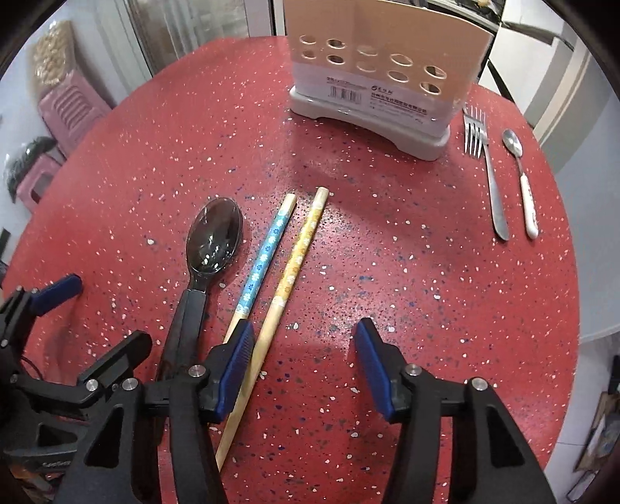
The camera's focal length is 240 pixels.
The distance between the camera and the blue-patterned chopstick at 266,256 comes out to 13.5 cm.
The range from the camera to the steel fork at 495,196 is 15.7 cm.
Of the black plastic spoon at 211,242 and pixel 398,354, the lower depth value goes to pixel 398,354.
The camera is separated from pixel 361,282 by 13.5 cm.
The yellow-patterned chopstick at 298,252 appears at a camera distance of 13.8 cm.
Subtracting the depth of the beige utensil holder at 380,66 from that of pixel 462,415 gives -6.2 cm.
